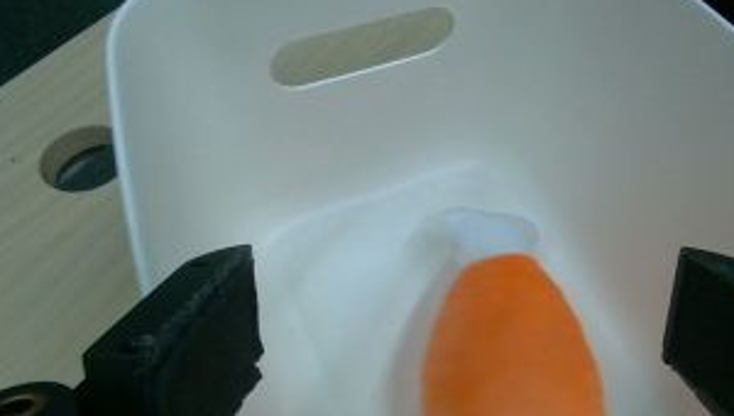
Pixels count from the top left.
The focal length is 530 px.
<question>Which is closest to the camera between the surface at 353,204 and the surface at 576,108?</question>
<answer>The surface at 576,108.</answer>
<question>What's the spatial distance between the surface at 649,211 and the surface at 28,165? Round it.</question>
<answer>~33 cm.</answer>
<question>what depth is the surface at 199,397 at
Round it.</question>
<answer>~7 cm.</answer>
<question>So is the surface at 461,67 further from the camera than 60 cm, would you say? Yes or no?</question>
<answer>No.</answer>
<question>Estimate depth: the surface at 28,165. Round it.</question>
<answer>~32 cm.</answer>
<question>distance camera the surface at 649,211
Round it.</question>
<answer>~23 cm.</answer>
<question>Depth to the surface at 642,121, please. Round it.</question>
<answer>~22 cm.</answer>
